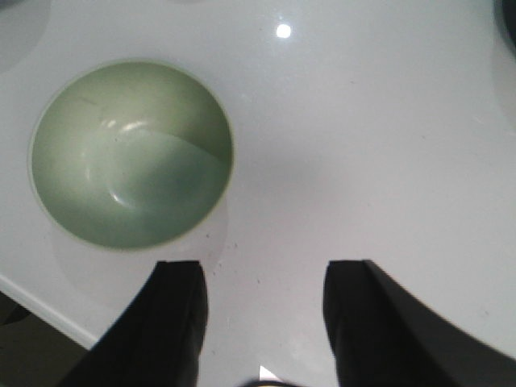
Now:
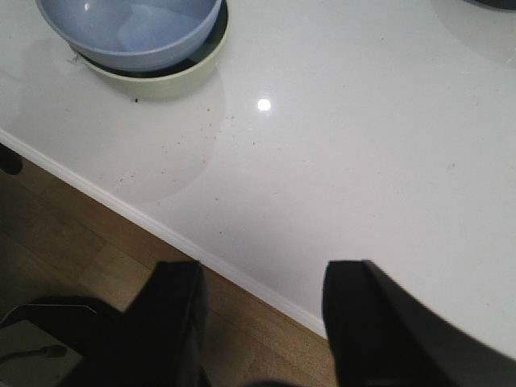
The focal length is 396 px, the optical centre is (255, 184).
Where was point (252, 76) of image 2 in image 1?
[259, 193]
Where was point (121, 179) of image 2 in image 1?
hidden
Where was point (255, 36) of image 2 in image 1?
[263, 136]
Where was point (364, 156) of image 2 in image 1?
hidden
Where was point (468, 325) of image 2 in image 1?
out of view
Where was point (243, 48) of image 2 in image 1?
[248, 154]
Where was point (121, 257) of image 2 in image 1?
hidden
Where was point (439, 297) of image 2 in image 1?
out of view
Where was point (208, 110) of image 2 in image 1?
[206, 240]
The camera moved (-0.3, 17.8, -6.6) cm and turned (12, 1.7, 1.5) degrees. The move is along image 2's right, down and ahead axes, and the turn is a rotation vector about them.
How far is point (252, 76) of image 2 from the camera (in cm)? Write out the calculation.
Same point in image 1: (259, 193)
Lens distortion: small
With the camera's turn undone = (259, 193) rotated by (-12, -1.7, -1.5) degrees = (249, 278)
Shift in y = 278 − 76 = 202 px
Pixels from centre = 278 − 184 = 94 px
Depth = (focal length × move down − pixels from centre × move ahead) / shift = (396 × 17.8 − 94 × (-6.6)) / 202 = (7048.8 − (-620.4)) / 202 = 7669.2 / 202 = 38.0 cm
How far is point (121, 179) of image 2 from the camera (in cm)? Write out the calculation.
Same point in image 1: hidden, so can't triangulate
Depth by eye ≈ 33.1 cm
